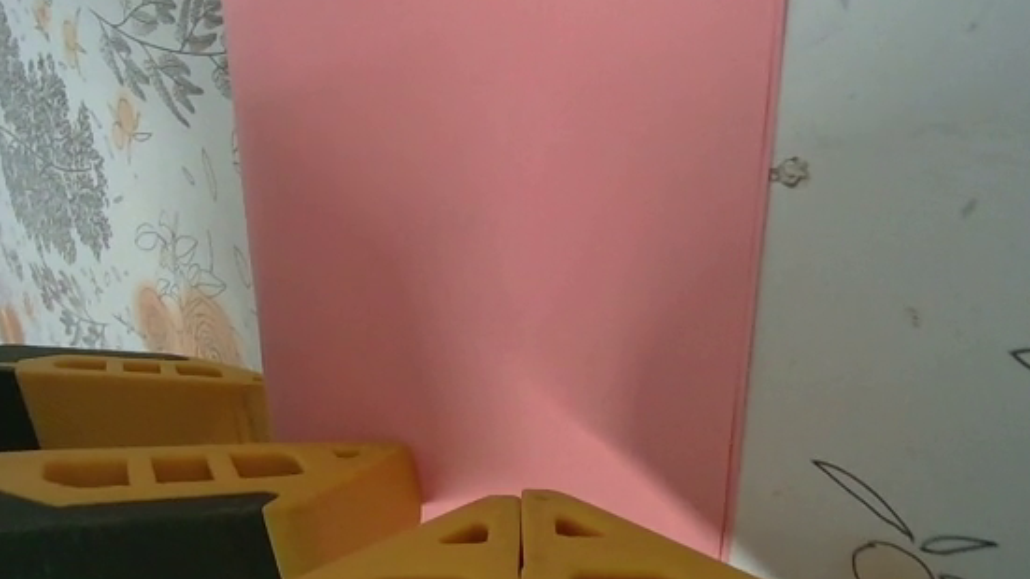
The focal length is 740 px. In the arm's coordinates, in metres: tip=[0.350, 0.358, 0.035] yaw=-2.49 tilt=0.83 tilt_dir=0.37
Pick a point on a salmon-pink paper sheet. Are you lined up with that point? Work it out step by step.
Salmon-pink paper sheet: pixel (505, 21)
Where the gripper would land, going straight down: (612, 477)
Offset right in the image ≈ -0.018 m
Offset up in the image ≈ 0.063 m
Image right, in the arm's axes = (cos(yaw), sin(yaw)) = (cos(-2.49), sin(-2.49)) = (-0.795, -0.606)
Image up, in the arm's axes = (-sin(yaw), cos(yaw)) = (0.606, -0.795)
Move = offset right · image right + offset up · image up = -0.018 · (-0.795, -0.606) + 0.063 · (0.606, -0.795) = (0.052, -0.039) m
Target = tip + move = (0.350, 0.358) + (0.052, -0.039) = (0.402, 0.319) m
Length of the move = √(0.052² + (-0.039)²) = 0.065 m
Lined up (within 0.02 m)? 0.065 ≥ 0.02, so no
